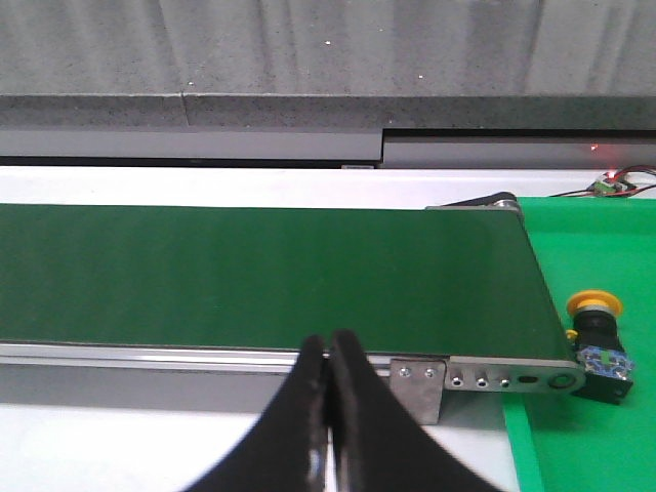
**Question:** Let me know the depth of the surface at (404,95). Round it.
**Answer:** It's 21 inches away.

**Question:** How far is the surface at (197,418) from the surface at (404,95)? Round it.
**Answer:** Around 15 inches.

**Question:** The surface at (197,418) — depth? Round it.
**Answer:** I'd say 14 inches.

